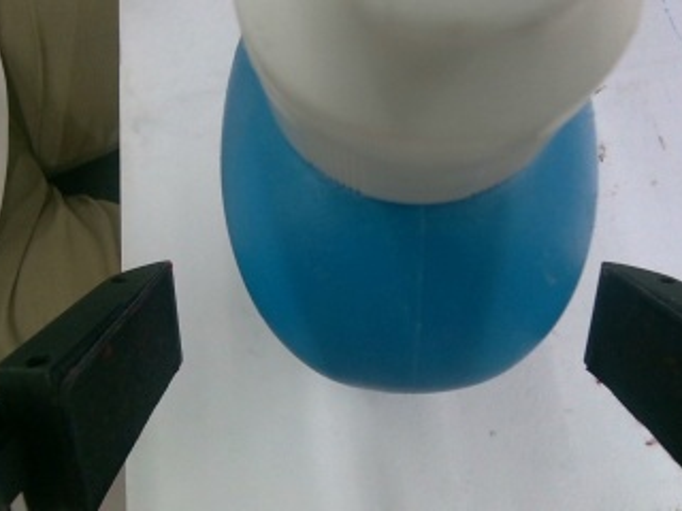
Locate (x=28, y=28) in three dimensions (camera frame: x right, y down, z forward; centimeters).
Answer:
(-25.1, -18.3, 36.8)

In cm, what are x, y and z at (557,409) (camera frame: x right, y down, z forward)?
(9.5, 6.8, 20.3)

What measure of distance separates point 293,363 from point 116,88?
33.2cm

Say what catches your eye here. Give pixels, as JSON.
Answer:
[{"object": "blue bottle", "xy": [410, 277]}]

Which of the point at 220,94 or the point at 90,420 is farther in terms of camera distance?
the point at 220,94

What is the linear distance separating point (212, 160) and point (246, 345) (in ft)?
0.319

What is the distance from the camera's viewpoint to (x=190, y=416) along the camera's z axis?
8.33 inches

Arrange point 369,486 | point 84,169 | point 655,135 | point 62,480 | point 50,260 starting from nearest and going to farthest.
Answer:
1. point 62,480
2. point 369,486
3. point 655,135
4. point 50,260
5. point 84,169

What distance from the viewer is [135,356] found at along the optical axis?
0.252ft

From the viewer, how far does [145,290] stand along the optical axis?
0.269 feet

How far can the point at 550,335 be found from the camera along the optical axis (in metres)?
0.210

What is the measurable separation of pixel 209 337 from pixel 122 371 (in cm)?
15.0

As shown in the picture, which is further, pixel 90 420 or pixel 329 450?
pixel 329 450

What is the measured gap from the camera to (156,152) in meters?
0.244

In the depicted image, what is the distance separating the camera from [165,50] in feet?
0.849

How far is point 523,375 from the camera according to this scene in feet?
0.679

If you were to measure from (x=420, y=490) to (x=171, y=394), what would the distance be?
0.120m

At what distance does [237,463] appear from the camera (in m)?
0.206
